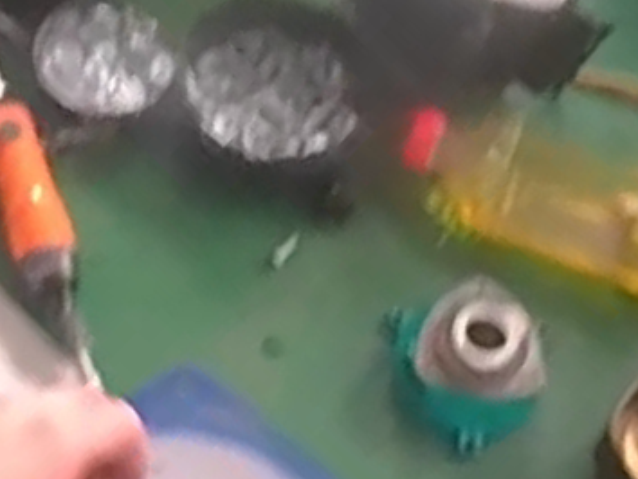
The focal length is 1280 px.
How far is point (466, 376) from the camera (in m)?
0.81
